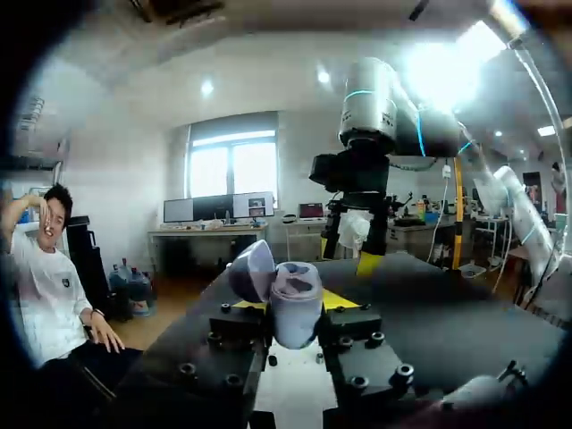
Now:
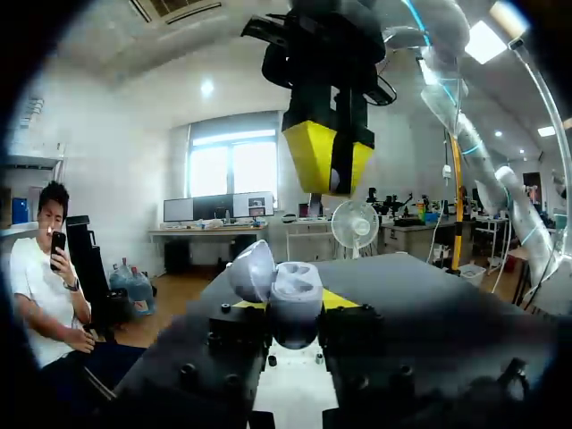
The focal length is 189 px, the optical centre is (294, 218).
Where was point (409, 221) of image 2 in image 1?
[409, 221]
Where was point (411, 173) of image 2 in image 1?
[411, 173]
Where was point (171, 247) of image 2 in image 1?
[171, 247]
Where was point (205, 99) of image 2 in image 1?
[205, 100]
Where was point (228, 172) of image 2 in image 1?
[228, 172]
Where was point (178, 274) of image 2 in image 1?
[178, 275]
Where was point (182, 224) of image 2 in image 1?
[182, 225]
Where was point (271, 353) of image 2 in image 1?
[271, 353]
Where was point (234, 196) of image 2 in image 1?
[234, 196]
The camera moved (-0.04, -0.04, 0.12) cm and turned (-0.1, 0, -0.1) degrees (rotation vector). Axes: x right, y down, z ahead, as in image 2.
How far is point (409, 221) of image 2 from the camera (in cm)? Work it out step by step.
Same point in image 1: (409, 221)
Lens distortion: too large to triangulate
Depth ~ 155.5 cm
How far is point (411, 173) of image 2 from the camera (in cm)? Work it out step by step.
Same point in image 1: (411, 173)
Lens distortion: too large to triangulate
Depth ~ 260.8 cm
